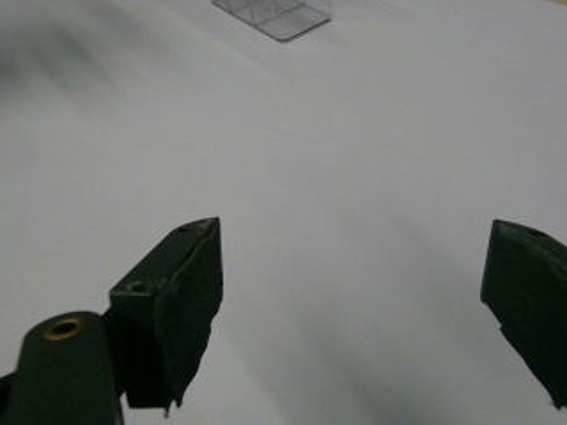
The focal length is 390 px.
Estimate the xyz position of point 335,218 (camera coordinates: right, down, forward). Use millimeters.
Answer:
(29, 3, 208)

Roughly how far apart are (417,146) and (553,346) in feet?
0.58

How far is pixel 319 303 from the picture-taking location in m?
0.18

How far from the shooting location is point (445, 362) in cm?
15.4

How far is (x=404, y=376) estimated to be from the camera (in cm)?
15.4

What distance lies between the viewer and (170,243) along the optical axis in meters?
0.08

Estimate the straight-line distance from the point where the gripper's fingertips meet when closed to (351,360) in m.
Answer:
0.08

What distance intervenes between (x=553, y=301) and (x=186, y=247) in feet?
0.24

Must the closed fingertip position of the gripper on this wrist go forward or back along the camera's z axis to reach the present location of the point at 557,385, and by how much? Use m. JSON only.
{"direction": "back", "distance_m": 0.042}

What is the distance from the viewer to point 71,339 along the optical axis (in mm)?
63

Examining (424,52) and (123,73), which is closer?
(424,52)

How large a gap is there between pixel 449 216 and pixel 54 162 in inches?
10.21

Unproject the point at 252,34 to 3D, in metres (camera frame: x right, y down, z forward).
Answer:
(-0.027, -0.159, 0.345)

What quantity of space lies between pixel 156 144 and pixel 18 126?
124mm

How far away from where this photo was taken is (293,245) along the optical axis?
202 millimetres

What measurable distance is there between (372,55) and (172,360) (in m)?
0.29

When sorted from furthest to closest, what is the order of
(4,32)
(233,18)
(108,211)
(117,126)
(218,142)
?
(4,32), (233,18), (117,126), (218,142), (108,211)

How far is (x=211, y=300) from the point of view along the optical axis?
0.09 meters

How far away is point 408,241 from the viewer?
19.2cm

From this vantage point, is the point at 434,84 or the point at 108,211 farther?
the point at 434,84

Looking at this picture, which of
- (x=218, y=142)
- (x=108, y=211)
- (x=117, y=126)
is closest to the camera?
(x=108, y=211)

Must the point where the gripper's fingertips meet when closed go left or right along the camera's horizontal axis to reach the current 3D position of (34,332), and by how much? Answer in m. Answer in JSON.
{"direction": "left", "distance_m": 0.059}

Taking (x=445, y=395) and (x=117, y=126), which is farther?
(x=117, y=126)

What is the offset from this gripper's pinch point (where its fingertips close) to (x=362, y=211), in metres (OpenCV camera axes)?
(0.025, -0.007, 0.097)

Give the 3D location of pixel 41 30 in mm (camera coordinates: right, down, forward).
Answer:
(-245, -185, 411)

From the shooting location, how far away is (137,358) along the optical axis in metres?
0.07

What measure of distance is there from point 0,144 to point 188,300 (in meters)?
0.30
